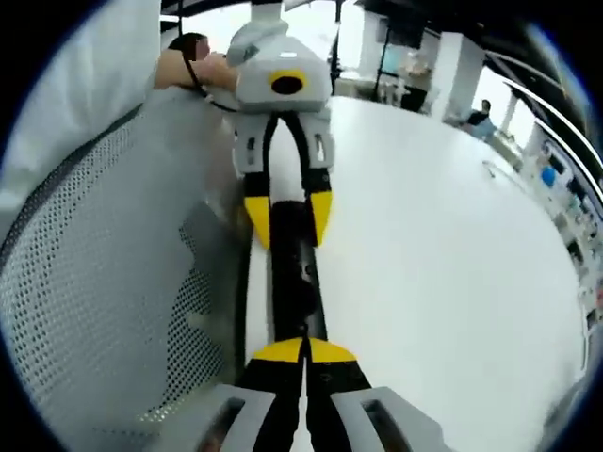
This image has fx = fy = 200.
Estimate the camera's range to point (354, 134). 369 mm
What's the z-distance of point (429, 340) from the camera? 134 mm
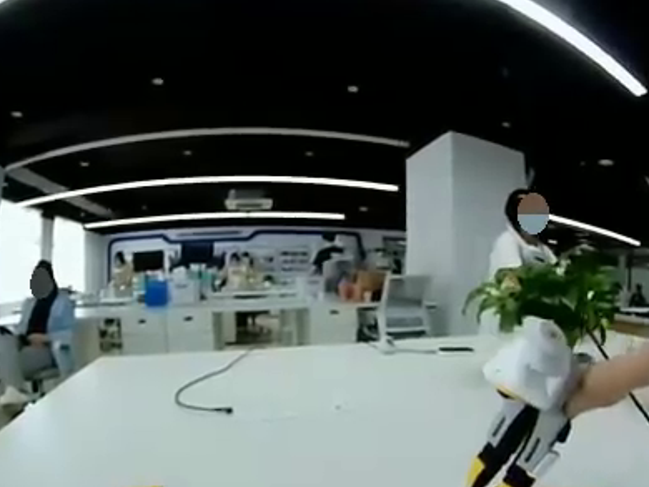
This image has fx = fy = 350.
Estimate the camera's range to point (285, 379). 771 mm
What's the z-distance of point (335, 308) from the camera? 2678 mm
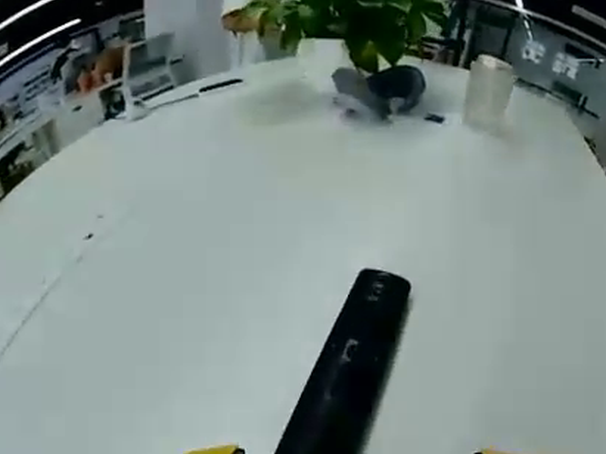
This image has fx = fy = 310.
Estimate the camera's range to point (395, 33). 450 mm
What's the z-distance of point (98, 338) from the camera? 193 mm
